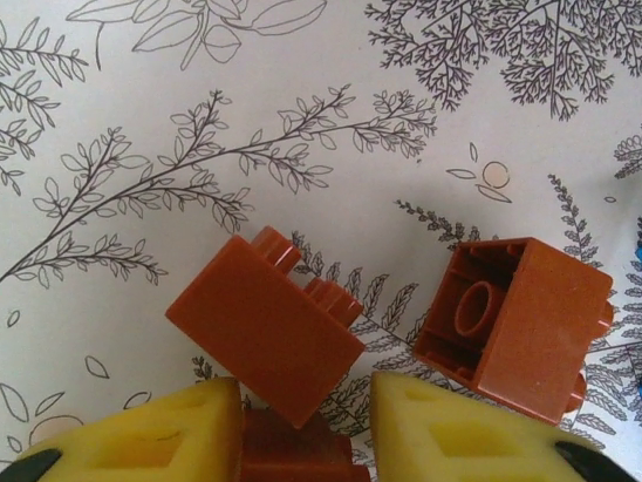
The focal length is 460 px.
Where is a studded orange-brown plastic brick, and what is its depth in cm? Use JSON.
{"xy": [281, 335], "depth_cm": 8.0}
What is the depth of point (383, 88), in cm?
11.8
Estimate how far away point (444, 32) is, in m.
0.121
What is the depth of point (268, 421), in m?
0.099
